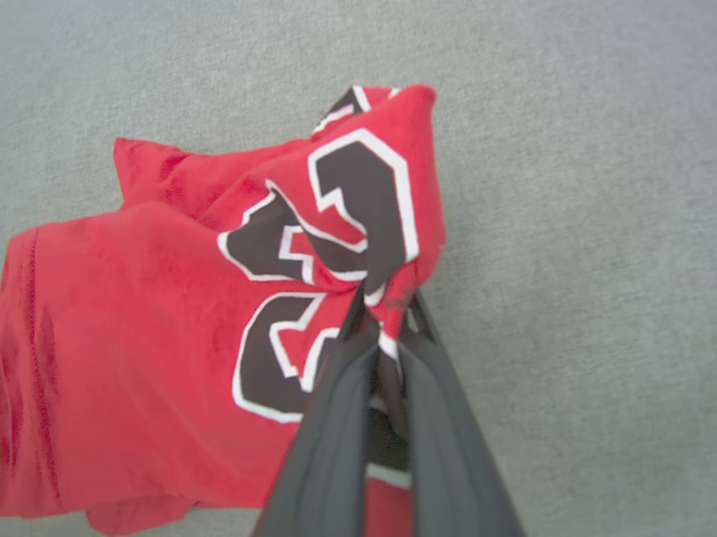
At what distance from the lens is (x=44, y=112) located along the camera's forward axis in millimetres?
258

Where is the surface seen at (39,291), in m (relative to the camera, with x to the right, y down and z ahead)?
(-0.156, 0.011, 0.186)

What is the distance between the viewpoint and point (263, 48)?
0.751 ft

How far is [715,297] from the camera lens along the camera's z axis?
0.147 meters

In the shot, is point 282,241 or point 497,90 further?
point 497,90

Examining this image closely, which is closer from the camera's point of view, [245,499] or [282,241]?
[282,241]

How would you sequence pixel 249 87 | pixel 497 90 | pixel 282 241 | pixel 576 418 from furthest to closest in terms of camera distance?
pixel 249 87, pixel 497 90, pixel 576 418, pixel 282 241

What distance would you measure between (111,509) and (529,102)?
0.958ft

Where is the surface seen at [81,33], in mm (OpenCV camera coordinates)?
(-213, -181, 282)

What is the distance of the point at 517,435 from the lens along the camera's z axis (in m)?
0.155

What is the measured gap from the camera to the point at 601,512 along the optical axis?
0.465ft

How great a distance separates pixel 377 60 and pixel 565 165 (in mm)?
120

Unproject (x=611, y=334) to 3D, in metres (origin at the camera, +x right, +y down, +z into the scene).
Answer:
(0.112, 0.029, 0.153)

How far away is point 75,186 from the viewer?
22.8 centimetres

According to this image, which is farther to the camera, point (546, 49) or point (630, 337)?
point (546, 49)

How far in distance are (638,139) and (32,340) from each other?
31.4cm

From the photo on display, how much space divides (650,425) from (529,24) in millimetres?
215

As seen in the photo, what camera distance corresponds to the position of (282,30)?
23.1 cm

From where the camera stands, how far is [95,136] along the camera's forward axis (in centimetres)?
23.7

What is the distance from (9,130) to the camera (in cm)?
26.2

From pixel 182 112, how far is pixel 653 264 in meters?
0.268

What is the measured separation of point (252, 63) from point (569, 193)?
19.9cm

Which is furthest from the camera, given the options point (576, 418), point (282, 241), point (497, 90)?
point (497, 90)
